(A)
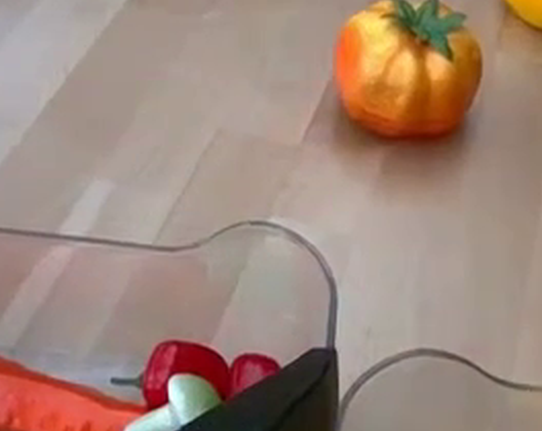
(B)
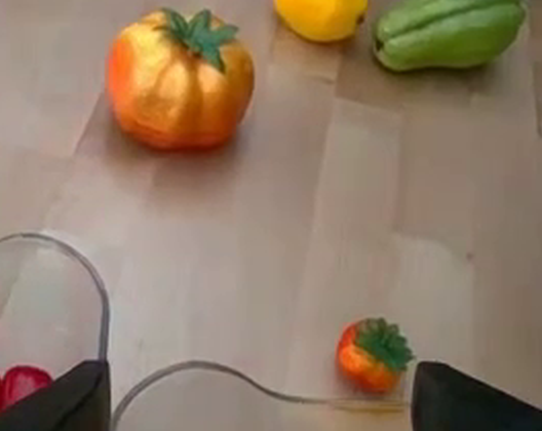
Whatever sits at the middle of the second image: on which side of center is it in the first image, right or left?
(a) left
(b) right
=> b
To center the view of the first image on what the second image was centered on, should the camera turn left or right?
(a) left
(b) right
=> b
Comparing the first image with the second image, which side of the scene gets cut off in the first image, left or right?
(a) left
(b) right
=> b
